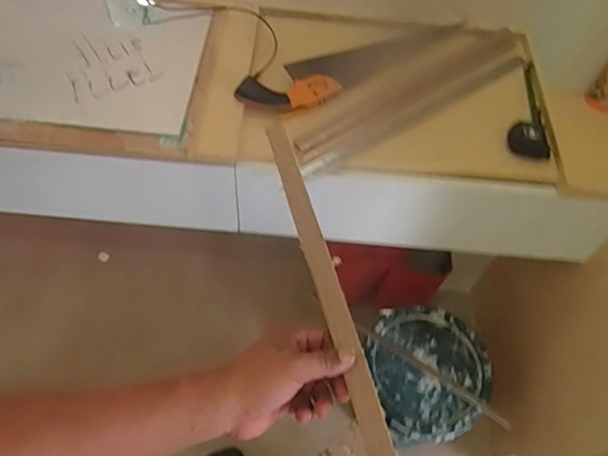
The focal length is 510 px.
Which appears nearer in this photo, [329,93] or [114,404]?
[114,404]

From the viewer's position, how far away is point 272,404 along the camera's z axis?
450 millimetres

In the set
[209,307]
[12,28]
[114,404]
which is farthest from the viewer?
[209,307]

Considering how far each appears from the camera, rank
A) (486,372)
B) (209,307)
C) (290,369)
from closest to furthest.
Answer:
(290,369) < (486,372) < (209,307)

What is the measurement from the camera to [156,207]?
155.0cm

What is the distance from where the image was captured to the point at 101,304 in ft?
5.61

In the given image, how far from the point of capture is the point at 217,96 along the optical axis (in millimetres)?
903

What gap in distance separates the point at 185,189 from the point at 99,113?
2.183 ft

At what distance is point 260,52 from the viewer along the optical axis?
3.166ft

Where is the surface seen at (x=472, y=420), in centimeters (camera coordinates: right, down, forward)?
(37.9, 43.4, 115.6)

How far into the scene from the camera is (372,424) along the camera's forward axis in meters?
0.46

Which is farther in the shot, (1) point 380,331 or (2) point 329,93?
(1) point 380,331

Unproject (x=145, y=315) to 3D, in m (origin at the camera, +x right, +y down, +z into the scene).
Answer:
(-0.538, 0.299, 1.741)

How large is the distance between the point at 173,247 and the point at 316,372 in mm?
1333

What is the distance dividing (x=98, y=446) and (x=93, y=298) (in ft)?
4.66

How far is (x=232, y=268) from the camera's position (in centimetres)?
175.2

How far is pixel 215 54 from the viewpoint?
94.1 cm

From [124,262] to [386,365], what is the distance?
0.95 meters

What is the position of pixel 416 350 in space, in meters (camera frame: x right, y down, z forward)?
(0.274, 0.297, 1.243)

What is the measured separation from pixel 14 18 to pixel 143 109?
14.28 inches

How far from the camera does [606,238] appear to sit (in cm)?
99.2

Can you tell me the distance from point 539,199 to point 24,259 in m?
1.49

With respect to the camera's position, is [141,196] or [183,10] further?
[141,196]
